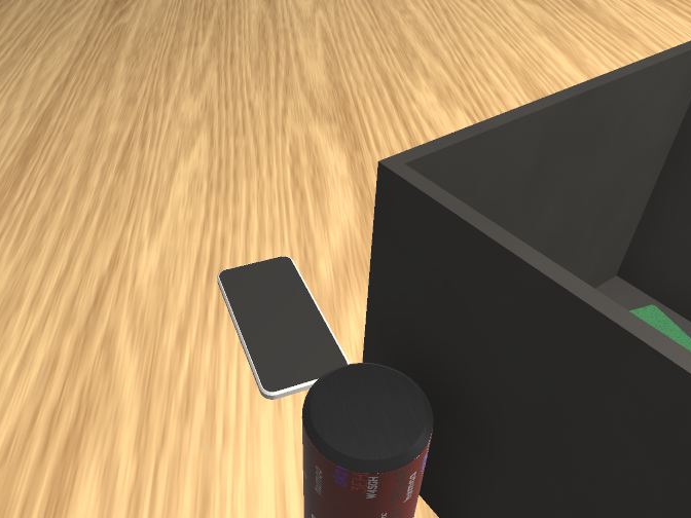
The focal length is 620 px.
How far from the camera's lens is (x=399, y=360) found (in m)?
0.361

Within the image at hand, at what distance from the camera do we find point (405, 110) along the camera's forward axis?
82.4 centimetres

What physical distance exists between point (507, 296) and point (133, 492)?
0.283 meters

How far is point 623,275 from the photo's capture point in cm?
57.1

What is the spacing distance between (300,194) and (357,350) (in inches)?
8.98

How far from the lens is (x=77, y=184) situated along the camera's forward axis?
66.9 cm

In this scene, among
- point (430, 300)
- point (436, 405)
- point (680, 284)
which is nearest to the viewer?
point (430, 300)

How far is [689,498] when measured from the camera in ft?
0.749

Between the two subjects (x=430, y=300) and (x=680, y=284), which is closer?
(x=430, y=300)

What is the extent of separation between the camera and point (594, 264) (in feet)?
1.740

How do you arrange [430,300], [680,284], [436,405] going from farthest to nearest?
[680,284]
[436,405]
[430,300]

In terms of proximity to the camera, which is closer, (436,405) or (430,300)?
(430,300)

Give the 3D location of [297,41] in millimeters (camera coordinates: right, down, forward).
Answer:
(-78, -355, 1001)

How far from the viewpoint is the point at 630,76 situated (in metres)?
0.393

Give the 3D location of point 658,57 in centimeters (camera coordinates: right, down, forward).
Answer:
(20.2, -13.1, 41.1)

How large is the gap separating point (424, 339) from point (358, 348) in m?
0.176

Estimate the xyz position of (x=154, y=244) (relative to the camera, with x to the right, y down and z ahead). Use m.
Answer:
(-0.187, -0.015, 0.594)

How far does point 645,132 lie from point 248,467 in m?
0.363

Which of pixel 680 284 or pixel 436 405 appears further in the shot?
pixel 680 284

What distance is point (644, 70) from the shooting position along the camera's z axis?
0.399 meters

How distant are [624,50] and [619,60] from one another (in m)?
0.042

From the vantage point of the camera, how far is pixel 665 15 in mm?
1123

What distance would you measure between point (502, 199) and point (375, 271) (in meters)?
0.095
